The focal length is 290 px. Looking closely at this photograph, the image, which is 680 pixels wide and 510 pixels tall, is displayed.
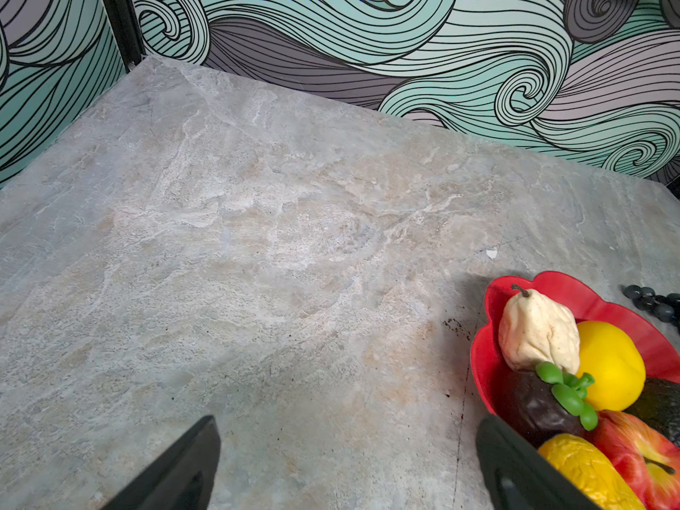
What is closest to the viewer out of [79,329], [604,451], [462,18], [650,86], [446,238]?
[604,451]

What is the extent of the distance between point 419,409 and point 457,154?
0.441 metres

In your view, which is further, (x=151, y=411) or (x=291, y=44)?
(x=291, y=44)

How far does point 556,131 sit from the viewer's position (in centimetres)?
61.1

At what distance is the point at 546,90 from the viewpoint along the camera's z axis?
0.558m

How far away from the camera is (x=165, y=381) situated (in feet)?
0.735

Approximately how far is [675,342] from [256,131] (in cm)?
64.2

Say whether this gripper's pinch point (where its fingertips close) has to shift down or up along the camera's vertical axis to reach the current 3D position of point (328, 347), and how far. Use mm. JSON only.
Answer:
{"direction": "down", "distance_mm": 28}

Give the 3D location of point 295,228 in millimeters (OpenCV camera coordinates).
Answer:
(-53, -29, 343)

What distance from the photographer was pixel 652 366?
28.4cm

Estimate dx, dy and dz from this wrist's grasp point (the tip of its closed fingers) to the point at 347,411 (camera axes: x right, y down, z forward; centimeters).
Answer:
(0.5, 6.9, 14.3)

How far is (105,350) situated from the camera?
229mm

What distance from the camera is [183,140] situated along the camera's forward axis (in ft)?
1.298

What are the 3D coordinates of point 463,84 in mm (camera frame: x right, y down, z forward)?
(241, -308, 557)

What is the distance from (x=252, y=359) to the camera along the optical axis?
246 millimetres

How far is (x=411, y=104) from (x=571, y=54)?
0.949ft

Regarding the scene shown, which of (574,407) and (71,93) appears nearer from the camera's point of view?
(574,407)

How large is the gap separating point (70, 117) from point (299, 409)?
50.9 cm

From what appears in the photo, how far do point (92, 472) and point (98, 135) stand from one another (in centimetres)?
35.3

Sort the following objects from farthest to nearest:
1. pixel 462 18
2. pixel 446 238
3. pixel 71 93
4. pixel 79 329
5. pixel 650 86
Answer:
pixel 650 86 > pixel 462 18 > pixel 71 93 > pixel 446 238 > pixel 79 329

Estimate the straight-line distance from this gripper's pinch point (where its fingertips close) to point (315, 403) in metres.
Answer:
0.157

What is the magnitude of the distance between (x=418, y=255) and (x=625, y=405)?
0.229 meters

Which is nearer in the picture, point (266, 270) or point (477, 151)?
point (266, 270)

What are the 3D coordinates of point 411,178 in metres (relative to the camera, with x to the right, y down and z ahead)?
(0.113, -0.112, 0.453)

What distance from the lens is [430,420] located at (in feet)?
0.799

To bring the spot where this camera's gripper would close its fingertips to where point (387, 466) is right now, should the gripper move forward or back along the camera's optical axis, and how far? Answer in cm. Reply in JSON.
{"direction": "forward", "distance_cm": 12.5}

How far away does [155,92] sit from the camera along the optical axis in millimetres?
446
